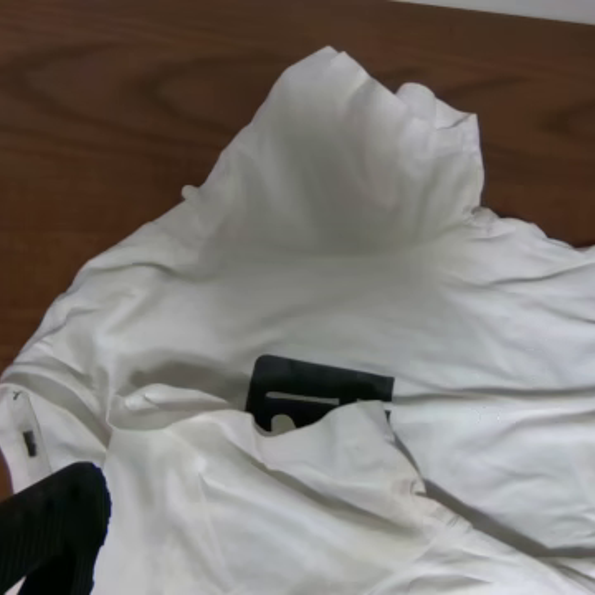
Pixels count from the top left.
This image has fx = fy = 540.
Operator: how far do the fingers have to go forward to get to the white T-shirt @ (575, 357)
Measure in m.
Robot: 0.237 m
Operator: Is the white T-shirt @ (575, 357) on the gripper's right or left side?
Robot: right
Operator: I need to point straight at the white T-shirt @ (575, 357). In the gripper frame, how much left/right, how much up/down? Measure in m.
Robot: right by 0.145 m, down by 0.123 m
